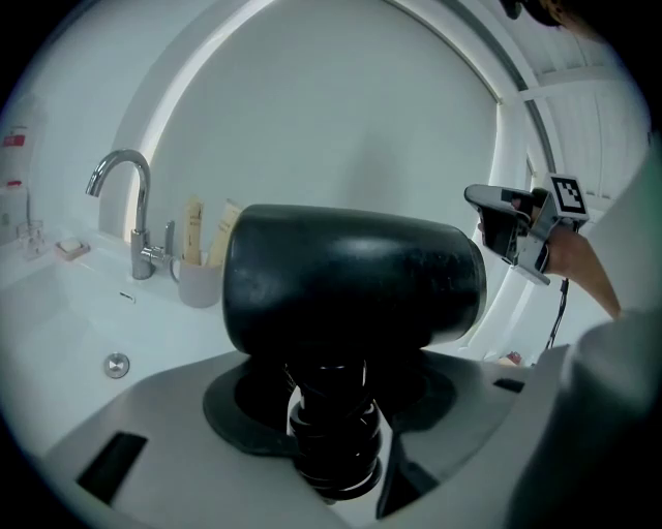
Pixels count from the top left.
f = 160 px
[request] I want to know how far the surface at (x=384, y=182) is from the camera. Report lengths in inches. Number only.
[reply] 21.0
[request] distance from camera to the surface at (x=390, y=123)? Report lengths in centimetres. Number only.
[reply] 46.2
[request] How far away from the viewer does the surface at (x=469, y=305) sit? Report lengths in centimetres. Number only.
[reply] 7.6
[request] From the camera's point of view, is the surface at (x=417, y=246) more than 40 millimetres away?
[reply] Yes
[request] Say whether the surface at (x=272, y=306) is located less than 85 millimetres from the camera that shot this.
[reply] Yes
